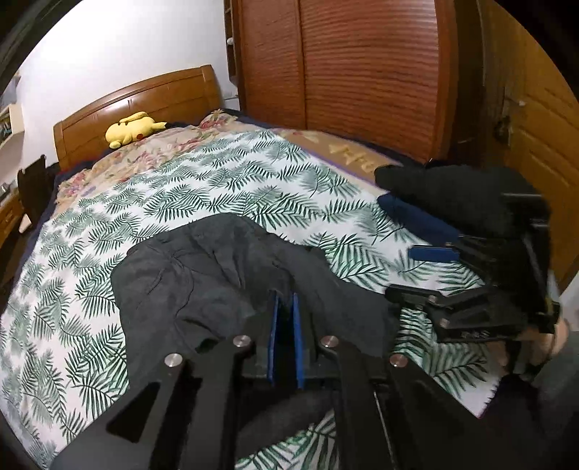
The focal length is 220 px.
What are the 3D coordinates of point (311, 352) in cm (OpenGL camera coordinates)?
(0.9, -4.5, -8.0)

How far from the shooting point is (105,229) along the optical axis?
0.479 meters

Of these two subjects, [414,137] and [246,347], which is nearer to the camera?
[246,347]

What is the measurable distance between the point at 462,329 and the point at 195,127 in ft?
5.479

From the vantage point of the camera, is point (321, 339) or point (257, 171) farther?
point (257, 171)

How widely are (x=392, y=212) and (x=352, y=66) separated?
0.652m

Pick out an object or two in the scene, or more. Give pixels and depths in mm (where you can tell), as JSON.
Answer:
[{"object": "wooden wardrobe", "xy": [362, 72], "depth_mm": 606}, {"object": "dark grey garment", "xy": [203, 274]}, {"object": "leaf-print bedspread", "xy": [224, 180], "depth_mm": 605}]

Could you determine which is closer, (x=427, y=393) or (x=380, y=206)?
(x=427, y=393)

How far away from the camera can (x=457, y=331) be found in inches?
4.64

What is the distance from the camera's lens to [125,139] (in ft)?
3.578

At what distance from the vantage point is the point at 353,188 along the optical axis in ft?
1.642

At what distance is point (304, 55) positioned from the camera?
752mm

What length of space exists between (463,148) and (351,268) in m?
0.761

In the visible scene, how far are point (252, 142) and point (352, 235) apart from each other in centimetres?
55.4

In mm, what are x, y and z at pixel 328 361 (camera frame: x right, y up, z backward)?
(16, -47, -77)

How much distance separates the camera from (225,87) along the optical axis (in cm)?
159.1

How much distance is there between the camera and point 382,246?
370mm

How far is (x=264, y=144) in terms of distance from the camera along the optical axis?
708mm
